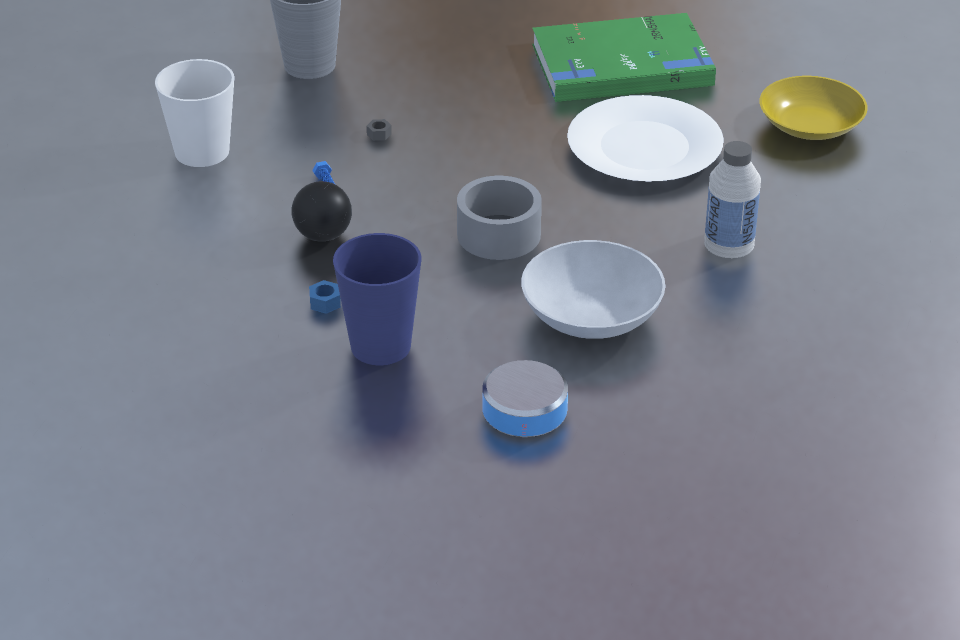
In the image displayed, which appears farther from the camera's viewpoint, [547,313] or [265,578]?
[547,313]

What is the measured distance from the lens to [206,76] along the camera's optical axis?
237.9cm

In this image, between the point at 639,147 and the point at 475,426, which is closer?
the point at 475,426

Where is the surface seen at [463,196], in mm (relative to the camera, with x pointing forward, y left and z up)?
(2243, 18, 136)

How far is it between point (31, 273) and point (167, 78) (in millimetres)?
300

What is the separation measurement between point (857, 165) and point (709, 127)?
0.179 m

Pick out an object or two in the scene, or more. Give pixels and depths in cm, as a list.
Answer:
- bottle (733, 203): 218.8 cm
- bowl (593, 288): 218.3 cm

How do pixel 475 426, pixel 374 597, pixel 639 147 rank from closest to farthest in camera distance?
pixel 374 597, pixel 475 426, pixel 639 147

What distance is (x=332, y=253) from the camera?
224.1 centimetres

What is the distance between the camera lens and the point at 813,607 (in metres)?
1.824

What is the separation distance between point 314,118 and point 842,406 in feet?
2.538

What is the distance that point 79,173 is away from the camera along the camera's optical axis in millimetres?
2363

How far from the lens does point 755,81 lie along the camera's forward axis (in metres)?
2.519

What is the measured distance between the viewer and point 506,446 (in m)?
1.993

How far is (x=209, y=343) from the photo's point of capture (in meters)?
2.118

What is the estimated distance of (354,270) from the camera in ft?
6.846

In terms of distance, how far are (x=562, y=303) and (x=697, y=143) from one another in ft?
1.131

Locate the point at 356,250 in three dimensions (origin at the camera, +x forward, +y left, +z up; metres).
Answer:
(2.078, 0.126, 0.071)
